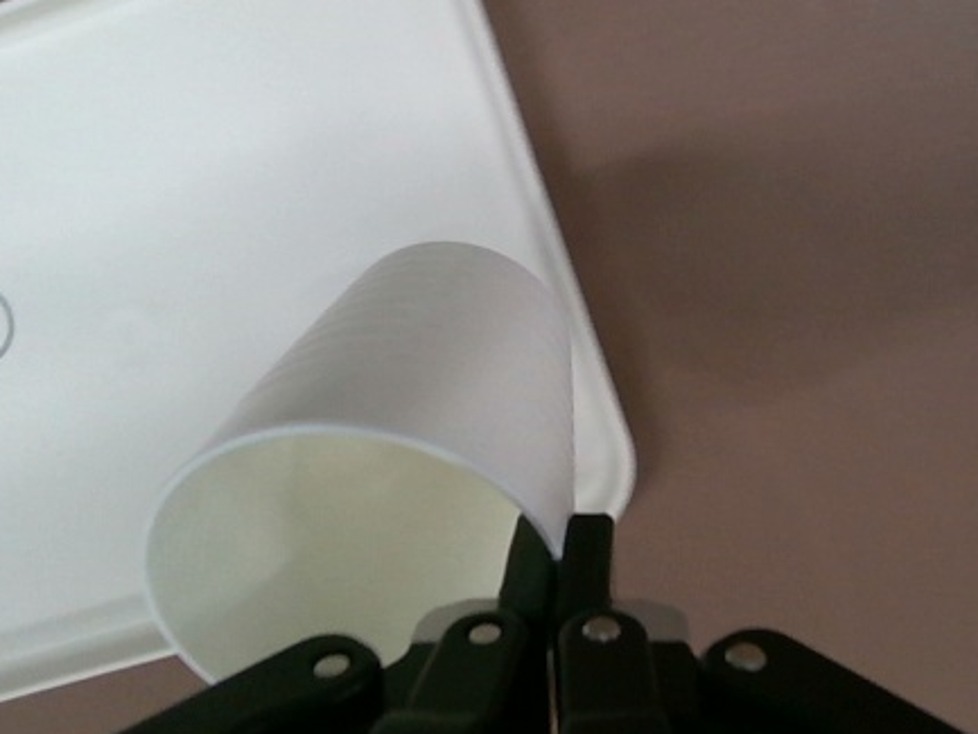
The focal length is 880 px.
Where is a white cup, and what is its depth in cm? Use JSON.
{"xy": [362, 486], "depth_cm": 19.6}
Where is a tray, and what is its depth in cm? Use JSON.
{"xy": [156, 152], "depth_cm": 27.5}
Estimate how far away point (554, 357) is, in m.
0.19
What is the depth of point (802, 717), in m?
0.10
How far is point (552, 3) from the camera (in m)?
0.26
